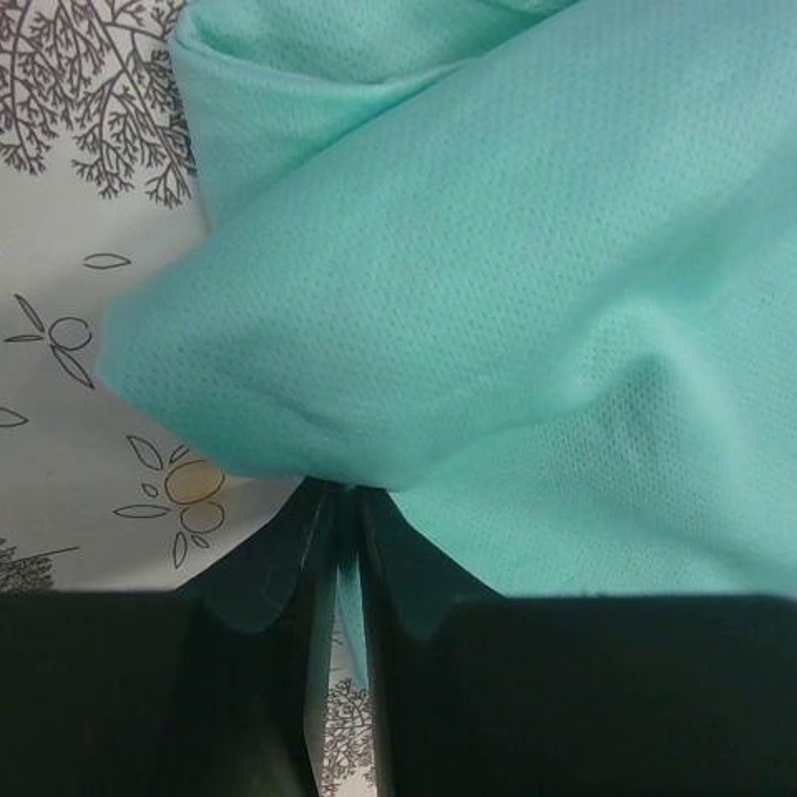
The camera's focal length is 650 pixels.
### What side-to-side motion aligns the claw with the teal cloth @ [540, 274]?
right 0.030 m

